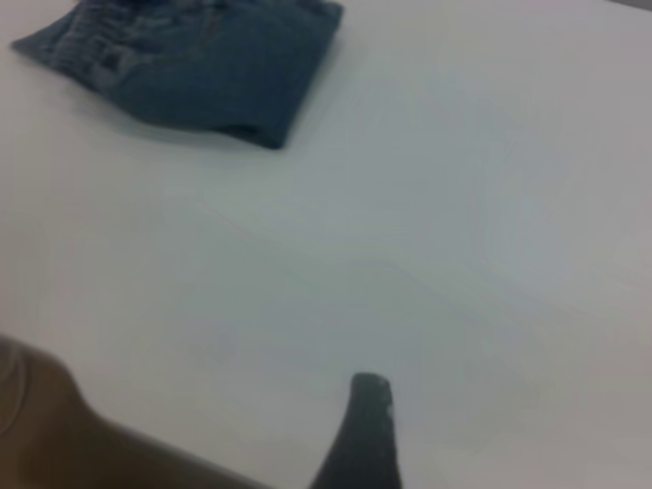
Input: how far is it pixel 17,376 to the pants located at 204,66
Options: 6 inches | 21 inches | 11 inches
Output: 11 inches
Input: Who's farther from the camera here, pixel 145,317 or the pants located at 204,66?
Options: pixel 145,317 | the pants located at 204,66
Output: the pants located at 204,66
Input: Pixel 331,330 and pixel 224,118: how much farther off is the second one?
Options: 1 inch | 3 inches | 2 inches
Output: 3 inches
Input: Not the pixel distance, the real one: how far is pixel 163,384 from pixel 145,317?
Options: 4 inches | 2 inches | 9 inches | 1 inch
Output: 2 inches
Input: what depth is pixel 163,384 at
Options: 17 inches | 28 inches
Output: 17 inches
